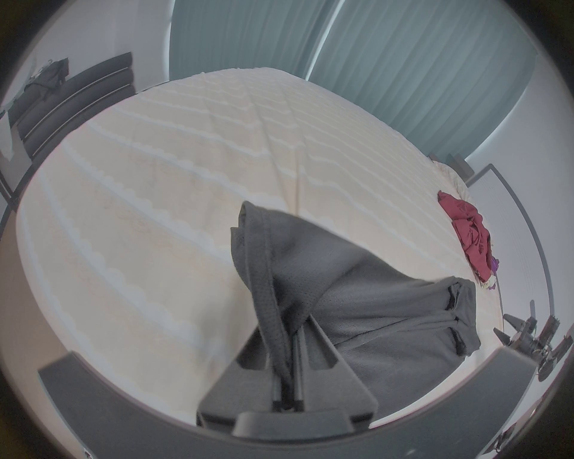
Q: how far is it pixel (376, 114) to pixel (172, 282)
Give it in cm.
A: approx. 169.1 cm
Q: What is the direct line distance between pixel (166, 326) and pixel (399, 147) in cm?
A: approx. 95.4 cm
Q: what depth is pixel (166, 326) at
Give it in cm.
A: approx. 9.2 cm
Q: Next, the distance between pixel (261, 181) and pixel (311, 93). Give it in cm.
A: approx. 72.9 cm
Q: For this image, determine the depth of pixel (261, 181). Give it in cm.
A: approx. 18.8 cm
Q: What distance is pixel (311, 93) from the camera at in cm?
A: approx. 58.7 cm
